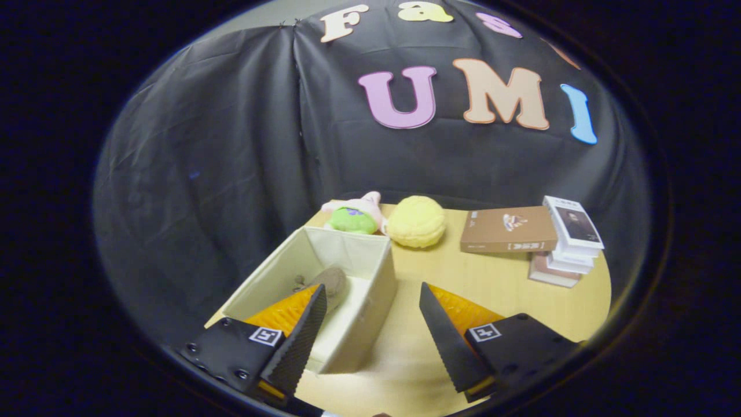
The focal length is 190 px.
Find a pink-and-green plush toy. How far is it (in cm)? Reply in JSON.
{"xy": [356, 218], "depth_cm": 52.3}
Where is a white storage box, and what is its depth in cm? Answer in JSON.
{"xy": [317, 248], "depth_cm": 39.3}
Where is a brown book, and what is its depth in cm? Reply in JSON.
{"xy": [513, 229], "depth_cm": 39.4}
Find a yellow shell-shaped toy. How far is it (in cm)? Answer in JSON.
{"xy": [415, 225], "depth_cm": 46.1}
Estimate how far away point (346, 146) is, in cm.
81.6
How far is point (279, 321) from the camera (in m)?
0.083
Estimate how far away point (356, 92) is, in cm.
64.7
